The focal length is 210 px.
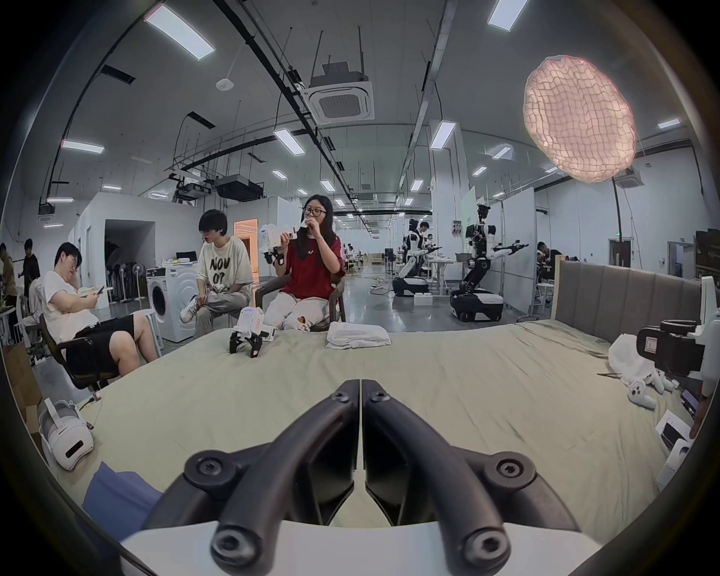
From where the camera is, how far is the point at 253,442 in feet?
1.051

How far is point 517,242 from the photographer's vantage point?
2186 millimetres

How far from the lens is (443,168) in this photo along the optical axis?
17.198 feet

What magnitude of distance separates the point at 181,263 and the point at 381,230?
6.367m

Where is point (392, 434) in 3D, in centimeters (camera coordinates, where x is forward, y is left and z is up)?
(6.6, -1.2, -5.3)

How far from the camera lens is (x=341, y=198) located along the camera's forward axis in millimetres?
7571

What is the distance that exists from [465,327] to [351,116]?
360.8cm

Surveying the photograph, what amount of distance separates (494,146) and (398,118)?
11.006 feet

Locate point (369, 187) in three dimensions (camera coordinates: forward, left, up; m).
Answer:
(7.552, -0.343, 3.879)

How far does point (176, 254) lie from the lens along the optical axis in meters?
4.914

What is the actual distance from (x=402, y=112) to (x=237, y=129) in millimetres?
4519

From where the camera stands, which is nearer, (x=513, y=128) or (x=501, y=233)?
(x=501, y=233)

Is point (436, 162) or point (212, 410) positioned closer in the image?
point (212, 410)

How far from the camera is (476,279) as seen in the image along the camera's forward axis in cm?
248.1

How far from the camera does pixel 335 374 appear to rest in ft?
2.039

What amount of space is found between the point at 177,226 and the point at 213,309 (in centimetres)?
645.7

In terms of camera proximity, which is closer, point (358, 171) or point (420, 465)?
point (420, 465)

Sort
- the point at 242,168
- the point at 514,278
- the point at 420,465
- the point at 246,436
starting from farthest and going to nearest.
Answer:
the point at 242,168 → the point at 514,278 → the point at 246,436 → the point at 420,465

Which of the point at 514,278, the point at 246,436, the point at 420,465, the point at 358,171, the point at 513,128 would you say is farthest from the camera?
the point at 358,171

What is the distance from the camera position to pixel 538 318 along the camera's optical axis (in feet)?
7.221

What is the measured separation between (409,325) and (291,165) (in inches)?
264.08

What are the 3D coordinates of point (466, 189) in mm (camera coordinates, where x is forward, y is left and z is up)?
(5168, -3027, 2841)

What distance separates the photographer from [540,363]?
533 millimetres
